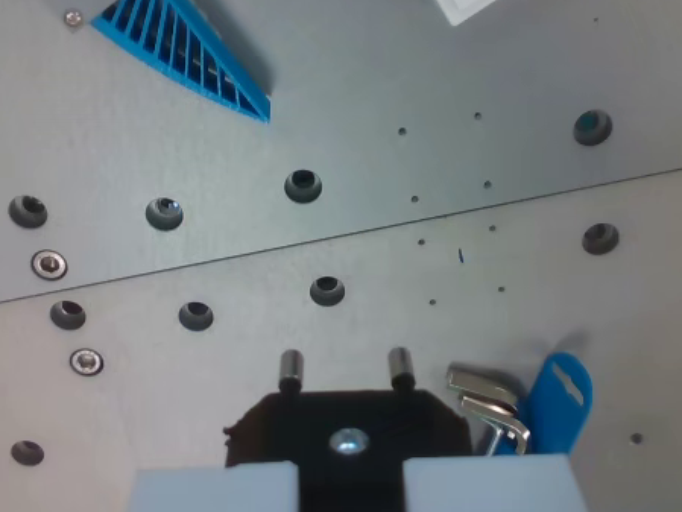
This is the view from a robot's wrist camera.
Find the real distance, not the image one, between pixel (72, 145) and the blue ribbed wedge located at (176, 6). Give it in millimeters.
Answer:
I get 99 mm.
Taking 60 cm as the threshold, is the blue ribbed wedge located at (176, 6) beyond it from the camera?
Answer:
No
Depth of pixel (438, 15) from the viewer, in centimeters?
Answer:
About 41.1 cm from the camera.
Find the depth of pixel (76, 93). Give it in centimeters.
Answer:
Depth: 42.3 cm.
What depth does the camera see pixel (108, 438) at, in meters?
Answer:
Maybe 0.519 m.
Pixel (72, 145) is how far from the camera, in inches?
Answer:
It's about 17.1 in away.
